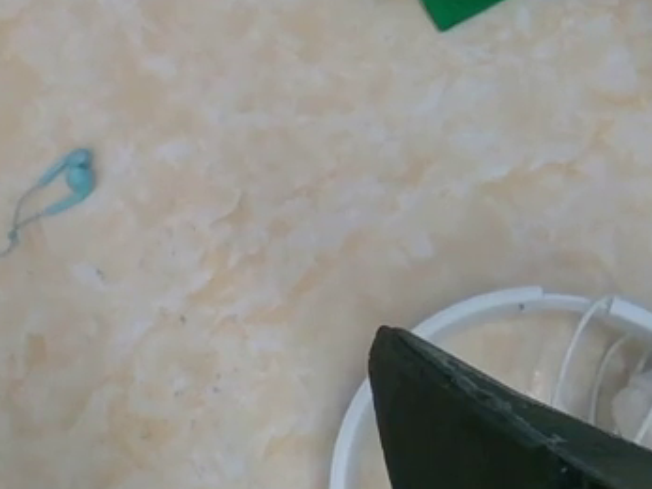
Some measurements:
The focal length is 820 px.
Please tell me the depth of the surface at <626, 125> as seen from the camera. A rough figure will do. 46 centimeters, roughly.
Please tell me the depth of the surface at <21, 373> as seen from the camera. A rough figure will do. 44 centimeters, roughly.
Please tell me the depth of the surface at <536, 384> as seen from the camera. A rough figure will do. 43 centimeters, roughly.
Please tell me the depth of the surface at <243, 111> as seen from the camera. A rough figure will do. 48 centimeters, roughly.
Please tell me the depth of the surface at <412, 198> as seen from the camera. A rough figure will do. 46 centimeters, roughly.
Please tell me the depth of the surface at <254, 143> as seen from the camera. A rough figure will do. 47 centimeters, roughly.
Is the surface at <292, 254> less than 30 centimeters away from where the picture was taken? Yes or no? No.
